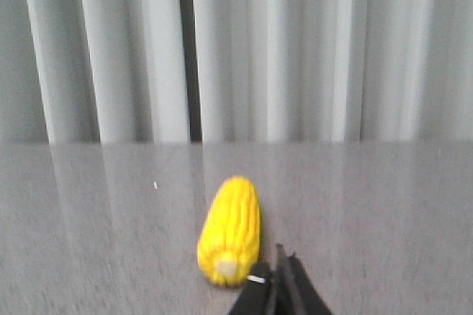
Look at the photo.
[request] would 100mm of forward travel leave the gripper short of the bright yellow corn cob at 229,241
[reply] yes
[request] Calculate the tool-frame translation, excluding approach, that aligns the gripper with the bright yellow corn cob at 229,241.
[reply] 3.7cm to the left; 11.5cm down
